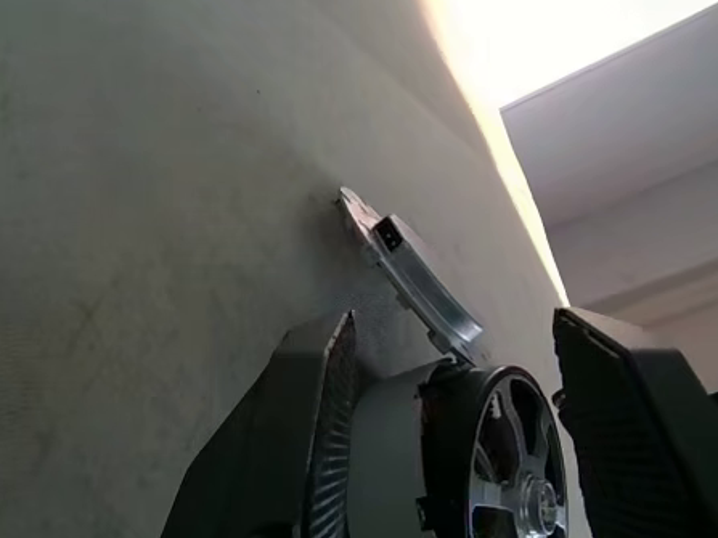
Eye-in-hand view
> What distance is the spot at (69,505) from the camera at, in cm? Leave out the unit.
10.6
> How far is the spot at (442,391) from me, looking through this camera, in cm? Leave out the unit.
17.8
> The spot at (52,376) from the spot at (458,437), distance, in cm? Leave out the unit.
9.6
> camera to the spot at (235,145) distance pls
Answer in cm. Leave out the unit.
19.1
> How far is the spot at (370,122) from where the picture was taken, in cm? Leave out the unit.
30.4
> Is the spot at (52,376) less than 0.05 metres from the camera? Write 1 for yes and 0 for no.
0
